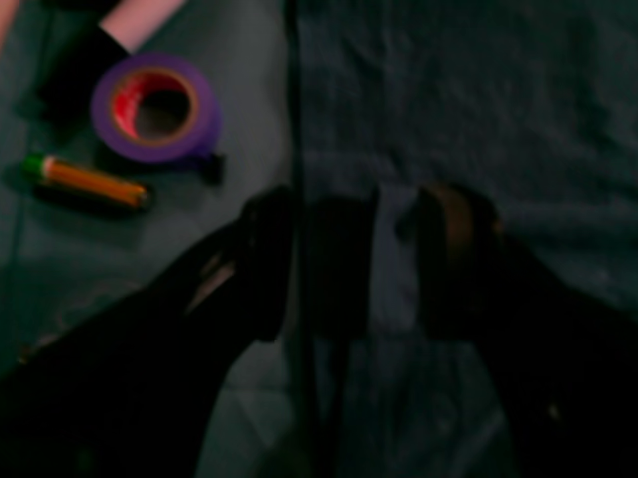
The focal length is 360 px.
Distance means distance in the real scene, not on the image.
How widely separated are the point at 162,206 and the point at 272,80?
0.083 metres

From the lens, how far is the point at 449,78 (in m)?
0.186

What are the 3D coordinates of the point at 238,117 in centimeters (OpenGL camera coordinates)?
(-3.9, 6.1, -18.9)

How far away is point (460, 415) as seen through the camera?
160 millimetres

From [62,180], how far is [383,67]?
162 millimetres

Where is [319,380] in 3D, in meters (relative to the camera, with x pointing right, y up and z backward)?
(0.001, -0.065, -0.167)

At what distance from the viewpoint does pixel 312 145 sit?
184 mm

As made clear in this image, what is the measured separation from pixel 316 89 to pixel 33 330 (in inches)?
6.84

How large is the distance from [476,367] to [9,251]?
0.737 ft

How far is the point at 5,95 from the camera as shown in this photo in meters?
0.198

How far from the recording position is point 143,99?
0.190 m

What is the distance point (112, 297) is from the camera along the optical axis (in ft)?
0.580

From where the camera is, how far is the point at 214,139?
183 mm

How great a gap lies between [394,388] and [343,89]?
5.93 inches

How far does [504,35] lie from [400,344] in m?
0.176

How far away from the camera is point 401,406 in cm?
16.3

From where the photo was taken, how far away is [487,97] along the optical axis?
18.3 centimetres

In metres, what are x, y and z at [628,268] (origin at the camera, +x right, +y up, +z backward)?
(0.157, -0.015, -0.163)
